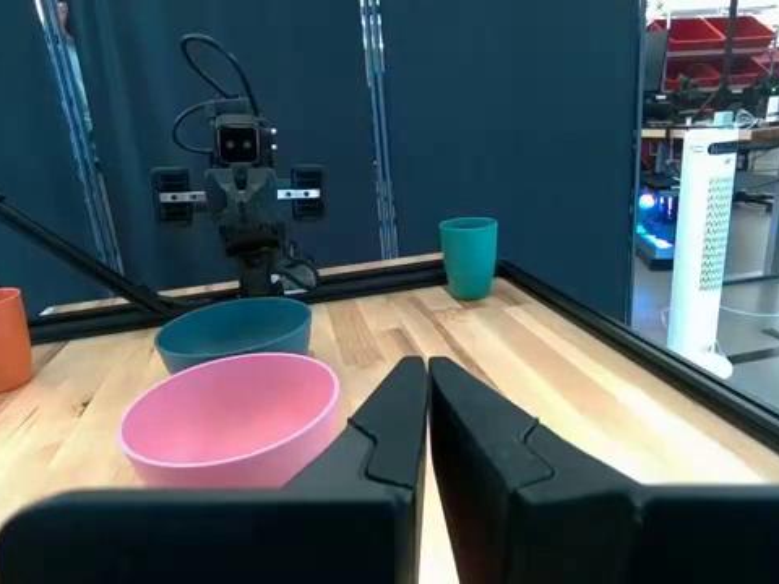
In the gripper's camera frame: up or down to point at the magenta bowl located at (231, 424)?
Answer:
Down.
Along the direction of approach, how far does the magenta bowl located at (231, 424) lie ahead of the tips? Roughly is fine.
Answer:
0.24 m.
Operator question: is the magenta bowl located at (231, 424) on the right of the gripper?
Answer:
No.
